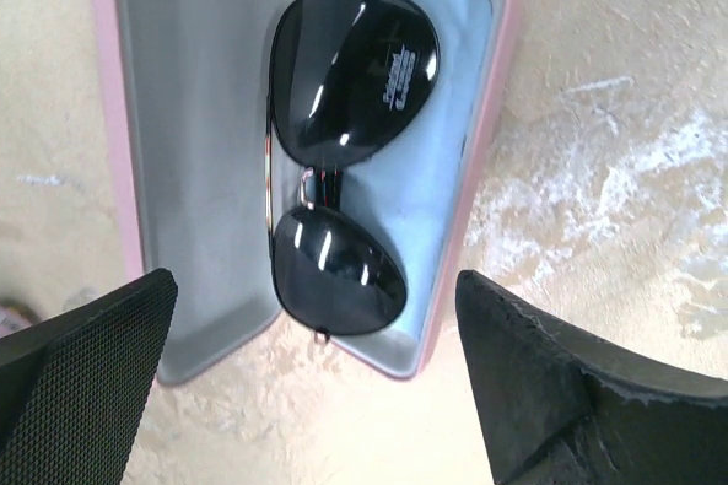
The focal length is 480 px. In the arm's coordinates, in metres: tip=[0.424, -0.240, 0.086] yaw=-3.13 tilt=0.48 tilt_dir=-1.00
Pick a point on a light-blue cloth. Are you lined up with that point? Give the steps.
Light-blue cloth: at (399, 195)
Spot straight below the gripper: (358, 202)
Offset right in the image ≈ 0.018 m
Offset up in the image ≈ 0.006 m
Image right, in the arm's axes = (cos(yaw), sin(yaw)) = (cos(-3.13), sin(-3.13)) = (-1.000, -0.012)
Image up, in the arm's axes = (-sin(yaw), cos(yaw)) = (0.012, -1.000)
Move = offset right * image right + offset up * image up = 0.018 * (-1.000, -0.012) + 0.006 * (0.012, -1.000) = (-0.018, -0.006) m
New position = tip + move = (0.424, -0.240) + (-0.018, -0.006) = (0.406, -0.246) m
Distance to move = sqrt((-0.018)^2 + (-0.006)^2) = 0.019 m
Lined up (within 0.02 m)? 0.019 < 0.02, so yes
